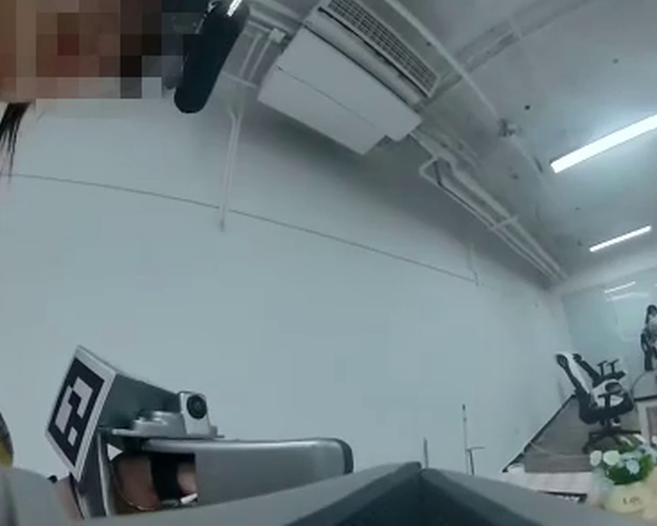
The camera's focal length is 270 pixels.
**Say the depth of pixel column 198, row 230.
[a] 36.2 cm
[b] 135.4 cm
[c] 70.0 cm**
b

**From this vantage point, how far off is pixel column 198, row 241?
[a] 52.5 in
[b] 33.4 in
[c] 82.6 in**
a

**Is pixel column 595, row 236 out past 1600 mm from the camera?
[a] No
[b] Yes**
b

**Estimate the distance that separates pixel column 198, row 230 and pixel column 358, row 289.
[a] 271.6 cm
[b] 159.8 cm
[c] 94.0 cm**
c

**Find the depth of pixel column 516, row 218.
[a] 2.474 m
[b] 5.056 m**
a

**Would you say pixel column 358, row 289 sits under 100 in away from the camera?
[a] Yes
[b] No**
a

